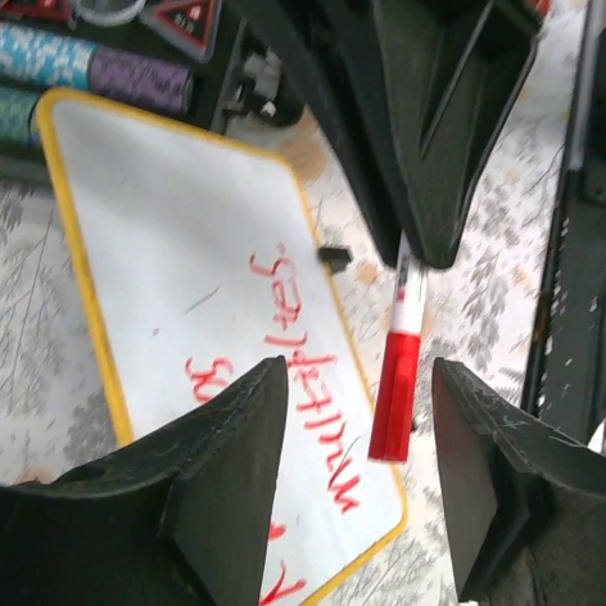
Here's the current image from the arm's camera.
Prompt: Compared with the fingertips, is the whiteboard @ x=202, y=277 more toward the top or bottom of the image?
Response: top

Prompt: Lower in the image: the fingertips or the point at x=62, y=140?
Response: the fingertips

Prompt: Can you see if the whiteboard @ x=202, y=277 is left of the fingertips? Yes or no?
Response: yes

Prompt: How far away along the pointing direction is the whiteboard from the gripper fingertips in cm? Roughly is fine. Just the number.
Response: 14

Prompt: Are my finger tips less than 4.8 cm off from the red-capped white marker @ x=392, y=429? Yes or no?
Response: yes

